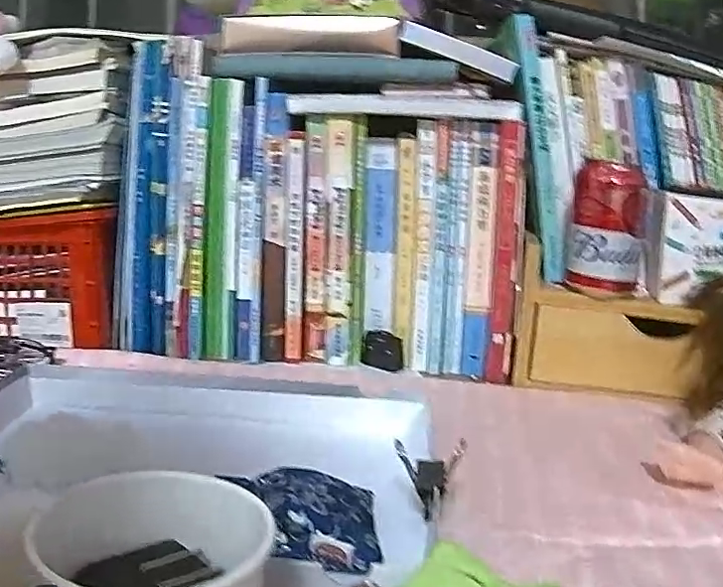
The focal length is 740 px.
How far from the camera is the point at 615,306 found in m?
0.608

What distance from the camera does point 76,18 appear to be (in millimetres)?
940

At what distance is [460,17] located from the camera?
679mm

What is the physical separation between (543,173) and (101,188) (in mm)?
390

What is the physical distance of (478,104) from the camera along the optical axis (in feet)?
2.027

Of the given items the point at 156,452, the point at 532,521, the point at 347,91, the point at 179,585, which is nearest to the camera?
the point at 179,585

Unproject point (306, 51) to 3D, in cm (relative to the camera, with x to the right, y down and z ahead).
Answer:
(-4.7, -22.2, 64.9)

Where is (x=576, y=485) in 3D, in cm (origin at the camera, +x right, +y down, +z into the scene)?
(13.8, 11.8, 44.5)

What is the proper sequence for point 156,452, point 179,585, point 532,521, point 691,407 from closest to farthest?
point 179,585 → point 532,521 → point 156,452 → point 691,407

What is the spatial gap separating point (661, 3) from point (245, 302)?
62.3 cm

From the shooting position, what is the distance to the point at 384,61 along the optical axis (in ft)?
2.072

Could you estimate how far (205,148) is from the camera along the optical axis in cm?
64.3

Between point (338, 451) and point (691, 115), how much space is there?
0.457 metres

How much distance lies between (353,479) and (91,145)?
37.8 cm

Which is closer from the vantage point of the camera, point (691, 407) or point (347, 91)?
point (691, 407)

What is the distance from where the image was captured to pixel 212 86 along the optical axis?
635mm

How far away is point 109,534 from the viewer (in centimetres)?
22.5

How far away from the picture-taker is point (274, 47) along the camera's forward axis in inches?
25.60

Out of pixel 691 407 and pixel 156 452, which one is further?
pixel 691 407

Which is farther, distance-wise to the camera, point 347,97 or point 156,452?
point 347,97

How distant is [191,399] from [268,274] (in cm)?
19.4

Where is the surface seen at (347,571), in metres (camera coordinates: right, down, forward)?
(-0.005, 0.115, 0.293)

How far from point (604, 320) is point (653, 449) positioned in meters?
0.143
